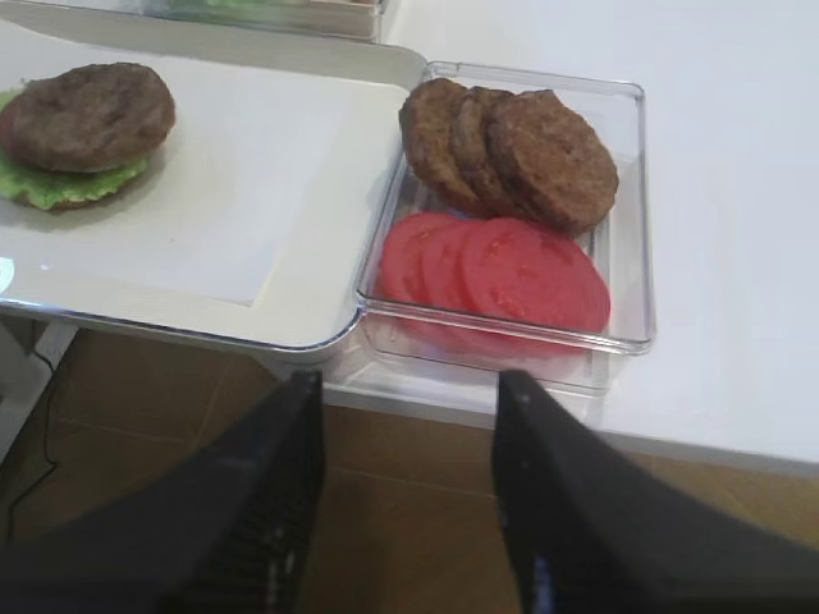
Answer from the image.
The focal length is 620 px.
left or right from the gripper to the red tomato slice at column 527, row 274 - Right.
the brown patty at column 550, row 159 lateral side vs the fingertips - Right.
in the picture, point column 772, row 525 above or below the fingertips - Below.
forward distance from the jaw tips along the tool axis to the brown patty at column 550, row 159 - 9.5 inches.
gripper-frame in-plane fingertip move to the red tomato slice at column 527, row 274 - Right 2.4 inches, down 1.7 inches.
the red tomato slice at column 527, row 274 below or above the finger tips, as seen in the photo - Above.
